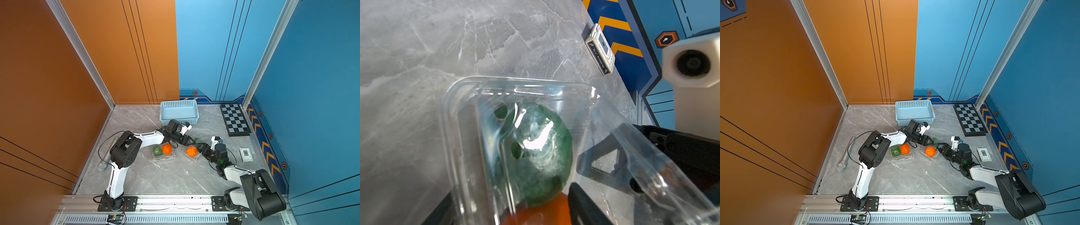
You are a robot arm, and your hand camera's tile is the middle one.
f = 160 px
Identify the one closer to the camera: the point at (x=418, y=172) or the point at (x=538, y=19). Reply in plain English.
The point at (x=418, y=172) is the nearer one.
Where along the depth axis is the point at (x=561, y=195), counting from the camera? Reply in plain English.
Its depth is about 12.5 cm.
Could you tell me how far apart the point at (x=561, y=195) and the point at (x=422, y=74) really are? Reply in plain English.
About 13.3 cm, straight-line.
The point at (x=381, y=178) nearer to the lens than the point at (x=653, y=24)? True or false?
True
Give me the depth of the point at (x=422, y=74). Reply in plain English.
Depth: 10.5 cm.
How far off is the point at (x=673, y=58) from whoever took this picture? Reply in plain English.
Approximately 15.1 cm.
